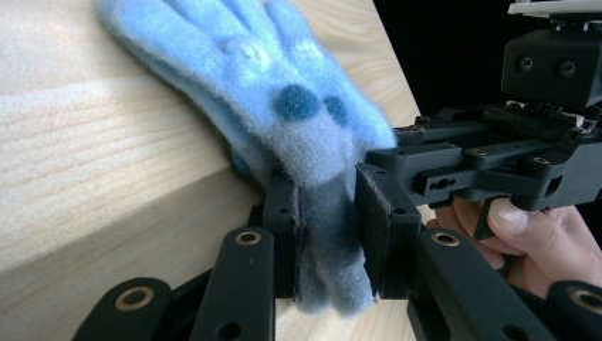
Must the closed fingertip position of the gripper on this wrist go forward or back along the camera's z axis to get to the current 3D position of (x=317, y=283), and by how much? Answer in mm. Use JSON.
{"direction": "back", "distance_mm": 28}

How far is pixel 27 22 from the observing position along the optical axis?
0.233 ft

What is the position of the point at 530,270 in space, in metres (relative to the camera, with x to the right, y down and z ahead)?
(0.127, 0.056, 0.170)

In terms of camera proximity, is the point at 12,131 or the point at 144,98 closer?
the point at 12,131

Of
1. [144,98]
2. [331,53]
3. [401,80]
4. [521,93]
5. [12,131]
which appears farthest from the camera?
[401,80]

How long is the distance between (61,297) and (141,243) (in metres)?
0.02

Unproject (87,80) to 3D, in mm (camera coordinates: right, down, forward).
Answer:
(-54, -23, 78)

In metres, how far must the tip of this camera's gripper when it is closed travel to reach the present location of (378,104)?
0.17

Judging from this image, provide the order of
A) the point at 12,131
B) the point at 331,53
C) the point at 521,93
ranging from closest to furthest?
the point at 12,131
the point at 521,93
the point at 331,53

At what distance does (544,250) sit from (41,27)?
20.5cm

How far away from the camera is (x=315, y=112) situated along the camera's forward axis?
8.5cm

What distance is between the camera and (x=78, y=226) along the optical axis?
67 mm

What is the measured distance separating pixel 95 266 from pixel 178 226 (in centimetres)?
2.2

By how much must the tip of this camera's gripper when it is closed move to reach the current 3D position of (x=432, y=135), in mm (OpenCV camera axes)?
(55, -25, 39)

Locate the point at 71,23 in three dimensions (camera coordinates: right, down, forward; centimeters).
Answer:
(-5.9, -3.8, 7.9)

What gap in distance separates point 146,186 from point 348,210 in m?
0.06

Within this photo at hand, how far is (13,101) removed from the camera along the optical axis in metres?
0.06

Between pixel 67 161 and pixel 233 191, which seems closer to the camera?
pixel 67 161

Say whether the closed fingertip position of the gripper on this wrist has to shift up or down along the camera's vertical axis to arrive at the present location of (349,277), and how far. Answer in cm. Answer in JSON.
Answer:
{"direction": "down", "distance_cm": 2.1}

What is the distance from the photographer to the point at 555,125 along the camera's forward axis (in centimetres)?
14.8

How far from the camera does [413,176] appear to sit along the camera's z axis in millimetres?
119

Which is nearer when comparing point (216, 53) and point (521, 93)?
point (216, 53)

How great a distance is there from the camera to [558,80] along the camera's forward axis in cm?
15.1

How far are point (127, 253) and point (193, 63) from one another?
4.9 cm

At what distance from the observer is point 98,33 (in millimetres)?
83

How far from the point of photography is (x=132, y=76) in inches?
3.46

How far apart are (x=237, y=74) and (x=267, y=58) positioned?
0.01 metres
